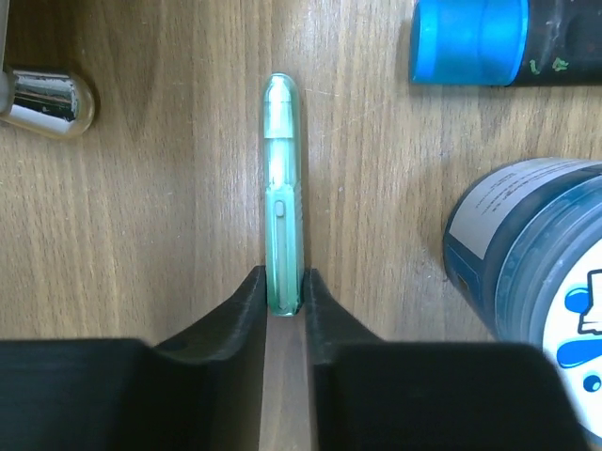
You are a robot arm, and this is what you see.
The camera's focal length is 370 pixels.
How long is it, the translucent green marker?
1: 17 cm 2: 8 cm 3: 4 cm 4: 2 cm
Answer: 2: 8 cm
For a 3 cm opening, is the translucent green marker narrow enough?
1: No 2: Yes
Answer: 2: Yes
